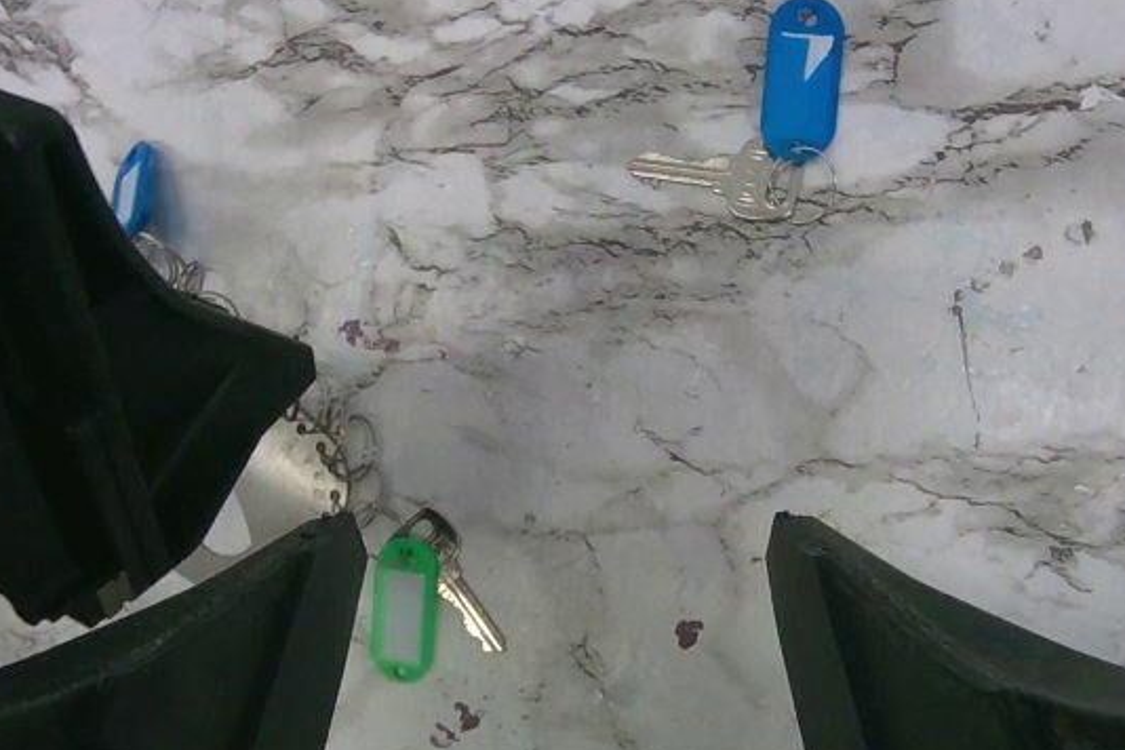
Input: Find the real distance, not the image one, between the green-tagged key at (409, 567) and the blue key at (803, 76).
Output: 7.7 inches
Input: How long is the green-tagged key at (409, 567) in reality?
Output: 1.9 inches
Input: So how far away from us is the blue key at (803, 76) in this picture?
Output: 9.4 inches
